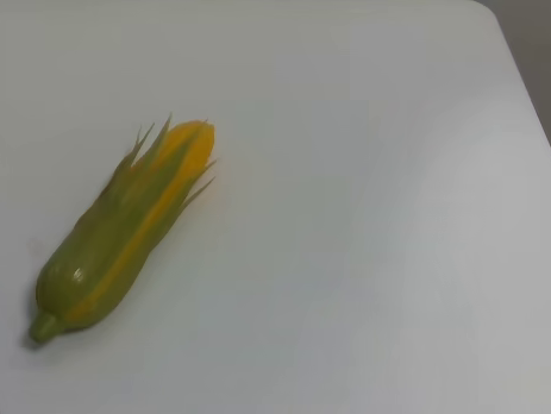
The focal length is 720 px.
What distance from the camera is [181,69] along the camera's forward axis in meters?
0.624

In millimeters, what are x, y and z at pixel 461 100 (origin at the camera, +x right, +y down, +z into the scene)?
(160, -91, 630)

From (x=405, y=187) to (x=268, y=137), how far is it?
0.375ft

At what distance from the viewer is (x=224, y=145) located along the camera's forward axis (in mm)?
565

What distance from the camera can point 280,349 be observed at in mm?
446

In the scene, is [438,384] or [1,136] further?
[1,136]

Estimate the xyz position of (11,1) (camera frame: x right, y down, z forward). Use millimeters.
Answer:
(-238, -185, 667)

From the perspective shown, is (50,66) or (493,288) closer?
(493,288)

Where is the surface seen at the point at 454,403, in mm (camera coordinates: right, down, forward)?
(107, 118, 432)

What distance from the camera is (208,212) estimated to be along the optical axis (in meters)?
0.518

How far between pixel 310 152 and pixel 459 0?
284 millimetres

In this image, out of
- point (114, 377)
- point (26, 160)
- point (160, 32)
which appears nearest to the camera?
point (114, 377)

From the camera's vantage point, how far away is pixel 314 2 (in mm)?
712

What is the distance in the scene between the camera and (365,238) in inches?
20.23

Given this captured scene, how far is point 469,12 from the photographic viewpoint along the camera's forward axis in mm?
724

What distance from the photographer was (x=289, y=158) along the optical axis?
56.2 cm

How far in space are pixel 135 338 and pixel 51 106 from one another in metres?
0.227

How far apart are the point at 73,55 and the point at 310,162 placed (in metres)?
0.227

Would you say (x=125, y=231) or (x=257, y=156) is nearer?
(x=125, y=231)

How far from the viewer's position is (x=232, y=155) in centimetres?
55.9

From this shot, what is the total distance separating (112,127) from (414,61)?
0.913 feet

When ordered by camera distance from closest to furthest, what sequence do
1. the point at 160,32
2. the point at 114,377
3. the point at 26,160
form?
the point at 114,377 < the point at 26,160 < the point at 160,32
